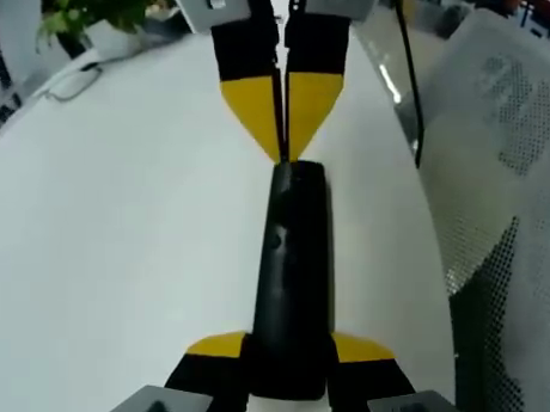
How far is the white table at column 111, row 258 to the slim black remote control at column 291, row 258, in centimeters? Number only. 13.3
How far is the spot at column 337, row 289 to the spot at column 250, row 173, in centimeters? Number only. 10.8
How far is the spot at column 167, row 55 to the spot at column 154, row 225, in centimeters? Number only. 42.4
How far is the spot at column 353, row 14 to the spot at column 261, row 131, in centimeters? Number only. 5.8
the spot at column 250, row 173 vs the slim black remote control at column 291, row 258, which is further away spot at column 250, row 173
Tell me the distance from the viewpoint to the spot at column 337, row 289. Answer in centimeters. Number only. 13.4
